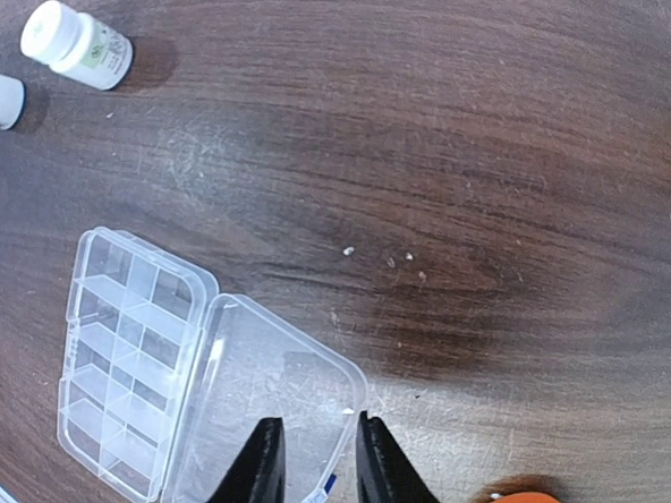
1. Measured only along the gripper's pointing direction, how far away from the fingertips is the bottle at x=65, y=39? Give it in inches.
3.1in
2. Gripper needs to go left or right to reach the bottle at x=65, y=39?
left
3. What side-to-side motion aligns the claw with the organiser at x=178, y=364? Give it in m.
0.060m left
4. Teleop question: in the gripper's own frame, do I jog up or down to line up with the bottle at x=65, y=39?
up
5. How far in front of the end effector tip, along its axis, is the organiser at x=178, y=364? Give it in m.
0.053m
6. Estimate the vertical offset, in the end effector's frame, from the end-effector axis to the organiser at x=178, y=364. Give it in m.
0.028m down
